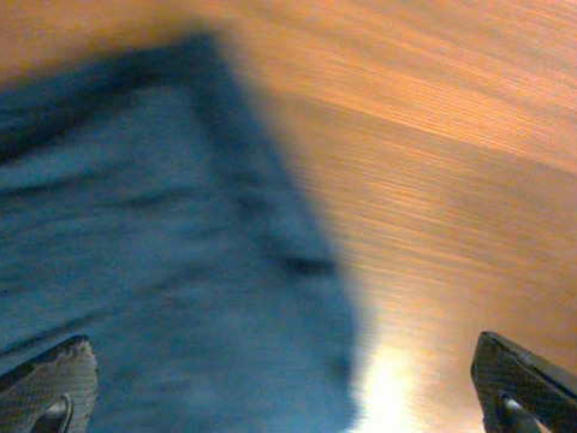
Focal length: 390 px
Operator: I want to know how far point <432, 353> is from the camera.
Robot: 28.7 cm
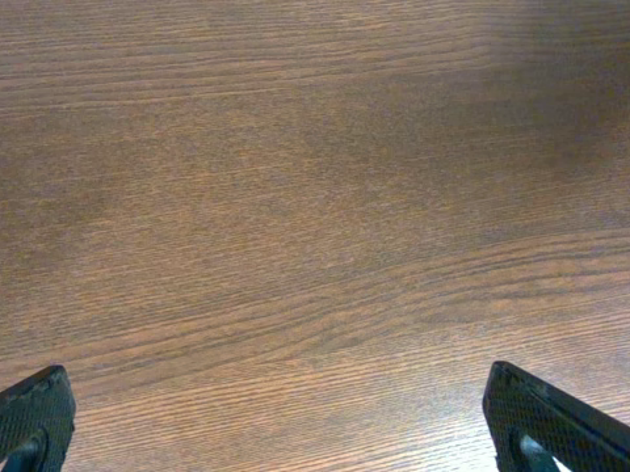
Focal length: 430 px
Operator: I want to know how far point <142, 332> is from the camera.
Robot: 23.3 cm
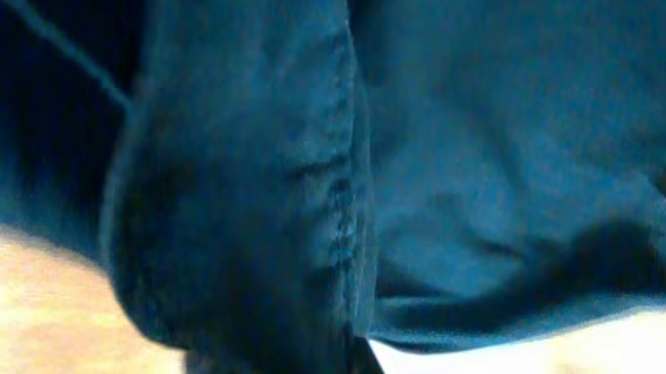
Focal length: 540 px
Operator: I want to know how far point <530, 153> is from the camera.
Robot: 29.8 cm
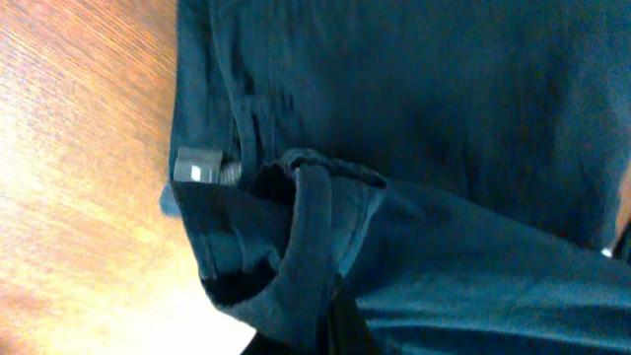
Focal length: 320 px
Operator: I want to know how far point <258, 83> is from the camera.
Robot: 22.6 cm
